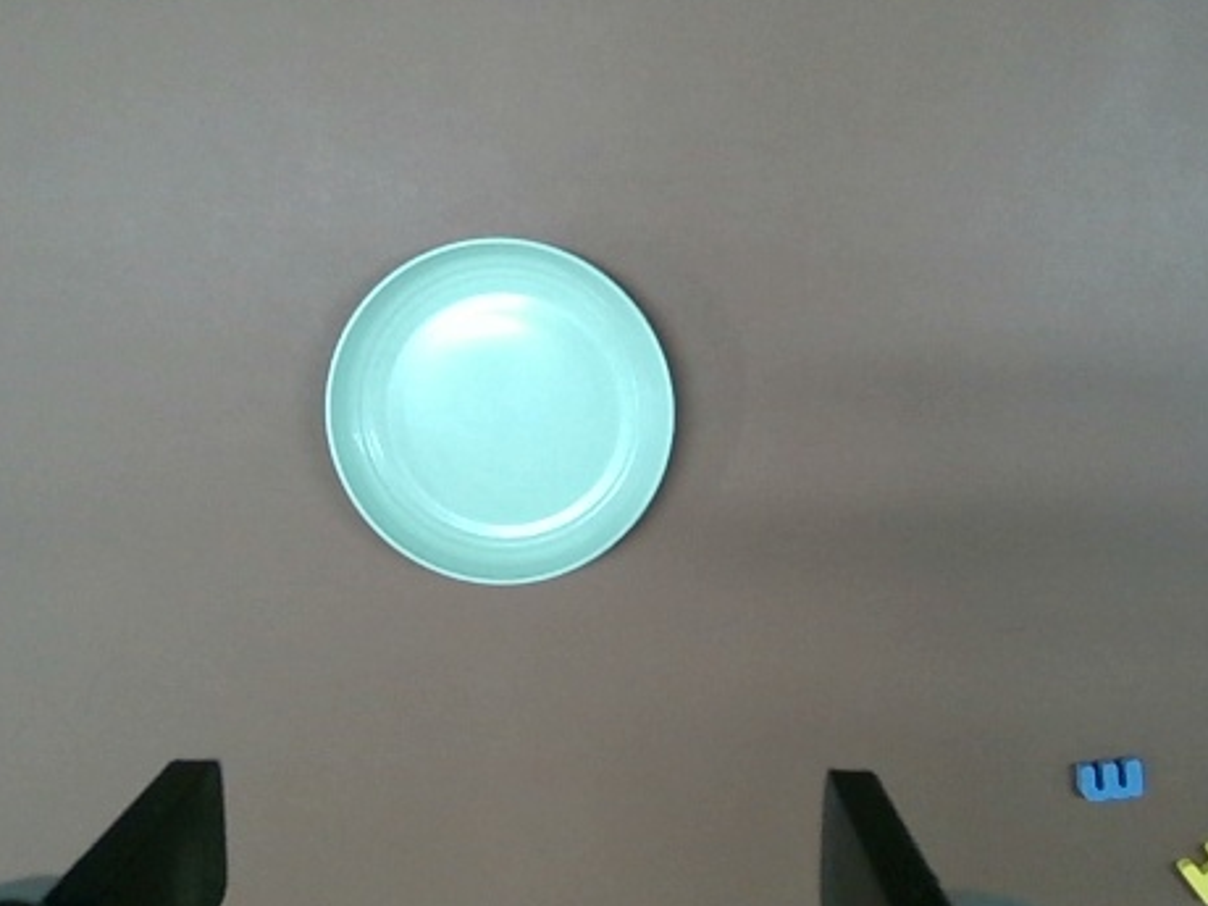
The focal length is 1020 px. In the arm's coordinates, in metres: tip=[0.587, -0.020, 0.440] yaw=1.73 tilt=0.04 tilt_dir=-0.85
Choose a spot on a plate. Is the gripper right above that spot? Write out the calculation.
Plate: pixel (497, 384)
Where the gripper would land: (602, 455)
Gap right in the picture ≈ -0.061 m
Gap up in the picture ≈ 0.043 m
Picture right, in the arm's axes = (cos(yaw), sin(yaw)) = (cos(1.73), sin(1.73)) = (-0.159, 0.987)
Picture up, in the arm's axes = (-sin(yaw), cos(yaw)) = (-0.987, -0.159)
Move = gap right × picture right + gap up × picture up = -0.061 × (-0.159, 0.987) + 0.043 × (-0.987, -0.159) = (-0.033, -0.067) m
New position = tip + move = (0.587, -0.020) + (-0.033, -0.067) = (0.554, -0.087) m
Length of the move = √((-0.033)² + (-0.067)²) = 0.075 m
Lined up (within 0.02 m)? 0.075 ≥ 0.02, so no
